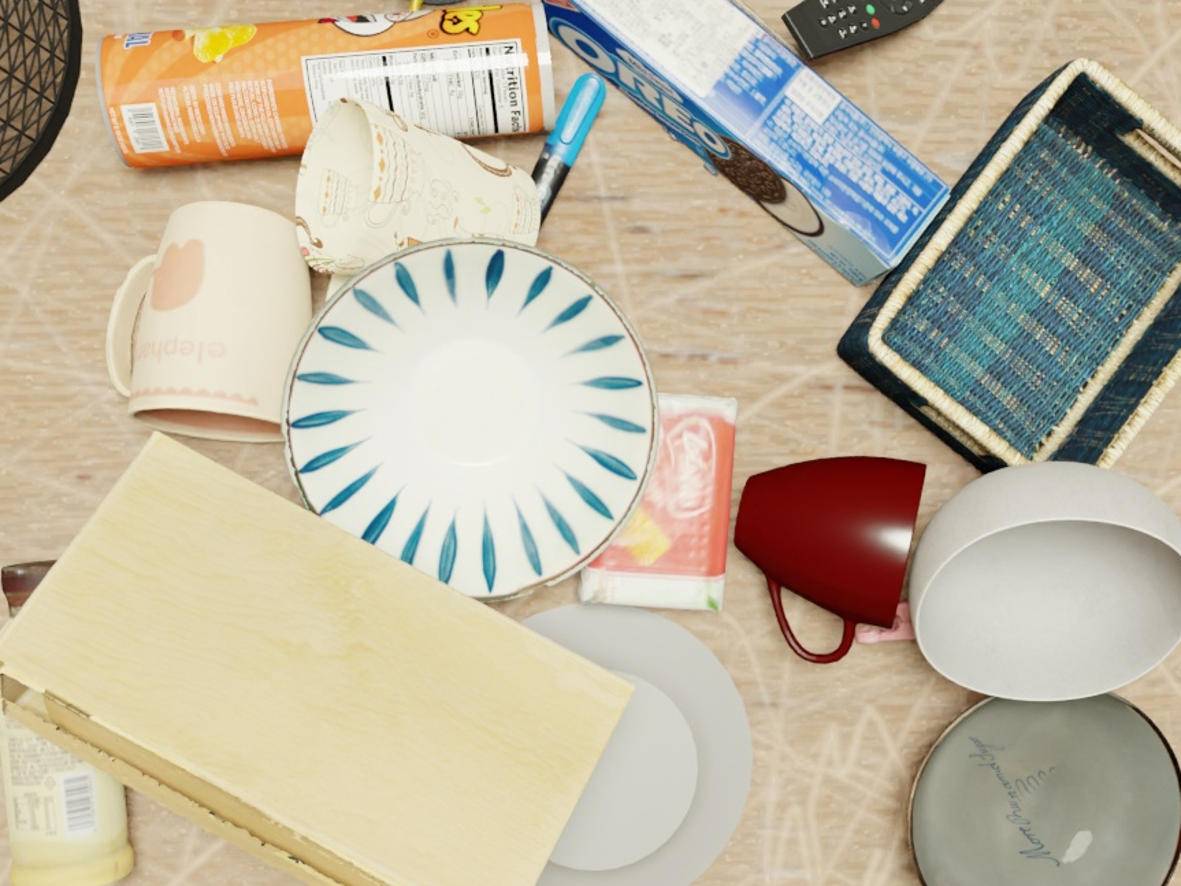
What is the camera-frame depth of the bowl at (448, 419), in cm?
62.4
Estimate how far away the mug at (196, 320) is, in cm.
61.7
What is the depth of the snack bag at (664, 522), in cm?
66.1
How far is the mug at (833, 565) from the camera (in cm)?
65.4
